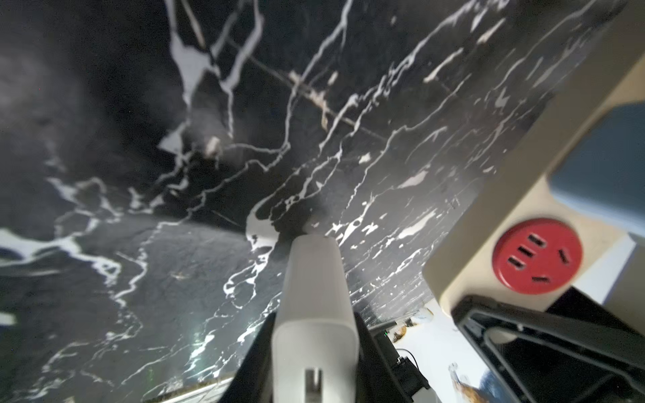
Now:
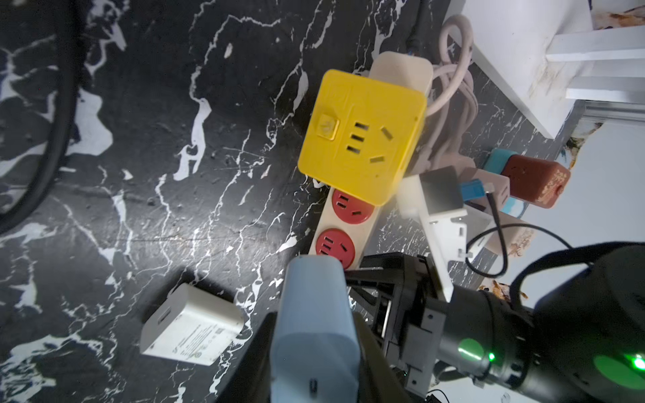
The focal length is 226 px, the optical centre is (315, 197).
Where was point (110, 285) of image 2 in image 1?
[160, 152]
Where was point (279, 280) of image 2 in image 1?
[375, 226]
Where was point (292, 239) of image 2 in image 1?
[424, 172]
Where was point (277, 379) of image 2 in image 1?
moved
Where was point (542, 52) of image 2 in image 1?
out of view
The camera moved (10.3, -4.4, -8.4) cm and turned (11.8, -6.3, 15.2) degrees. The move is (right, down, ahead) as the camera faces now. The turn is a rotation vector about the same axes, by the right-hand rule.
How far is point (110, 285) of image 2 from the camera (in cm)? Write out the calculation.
Match in image 1: (160, 152)
Lens distortion: small
With the camera's turn undone = (160, 152) rotated by (-11.8, 6.3, -15.2) degrees = (194, 236)
Parallax in x = 194 - 110 = 84 px
Pixels from centre = 194 - 315 = -121 px
Depth = (focal length × move right - pixels from centre × move ahead) / parallax = (226 × 10.3 - (-121) × (-8.4)) / 84 = (2327.8 - 1016.4) / 84 = 1311.4 / 84 = 15.6 cm
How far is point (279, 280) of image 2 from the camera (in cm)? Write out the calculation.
Match in image 1: (375, 226)
Lens distortion: small
With the camera's turn undone = (375, 226) rotated by (-11.8, 6.3, -15.2) degrees = (418, 255)
Parallax in x = 418 - 279 = 139 px
Pixels from centre = 418 - 315 = 103 px
Depth = (focal length × move right - pixels from centre × move ahead) / parallax = (226 × 10.3 - 103 × (-8.4)) / 139 = (2327.8 - (-865.2)) / 139 = 3193 / 139 = 23.0 cm
